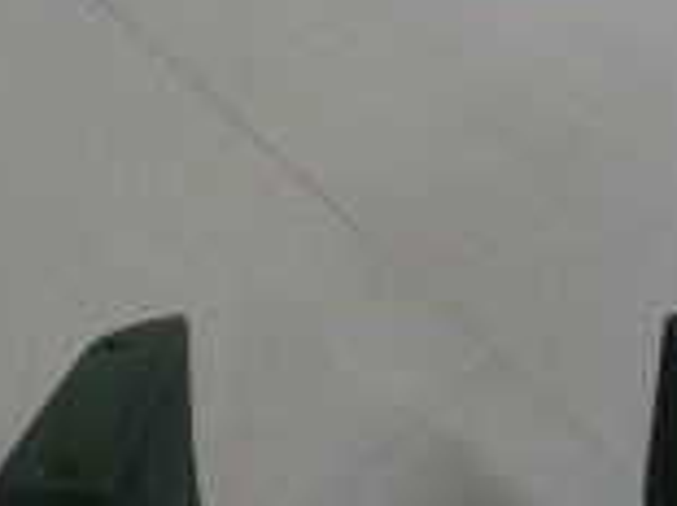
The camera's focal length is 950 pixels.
Input: Given the surface at [399, 85] and the surface at [98, 290], return the one farther from the camera.
Output: surface at [399, 85]
Input: Need the camera-distance difference: the surface at [452, 28] minus the surface at [565, 290]. (in cm) Leave out the unit.
Output: 3.6
Input: Which is closer: the surface at [238, 19], the surface at [377, 364]?
Output: surface at [377, 364]
Input: Could you estimate how far the surface at [189, 146] is from the camera, in cm? Leave out the unit.
Output: 17.8
Input: Give the 3D distance separating the surface at [189, 146] and the surface at [399, 85]. (in cm) Leave out the unit.
Output: 4.2
